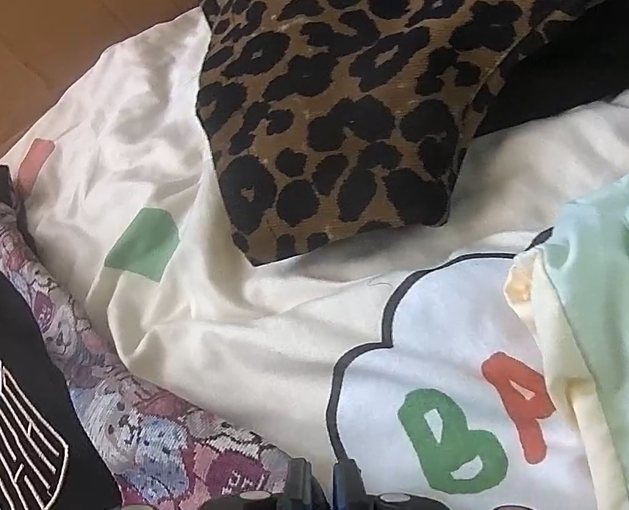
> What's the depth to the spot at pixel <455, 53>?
Approximately 201 millimeters.
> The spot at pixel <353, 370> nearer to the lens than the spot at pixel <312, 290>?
Yes.
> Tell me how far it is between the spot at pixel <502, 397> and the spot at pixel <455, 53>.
Approximately 131 millimeters.
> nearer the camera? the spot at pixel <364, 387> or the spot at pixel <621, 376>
The spot at pixel <621, 376>.
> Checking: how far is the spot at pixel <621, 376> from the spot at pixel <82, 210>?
Approximately 325 millimeters.
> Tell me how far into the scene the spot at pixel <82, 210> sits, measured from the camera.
Approximately 345 millimeters.
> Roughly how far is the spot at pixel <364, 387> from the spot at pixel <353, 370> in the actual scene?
Approximately 7 millimeters.
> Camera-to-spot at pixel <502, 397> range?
Approximately 171 millimeters.
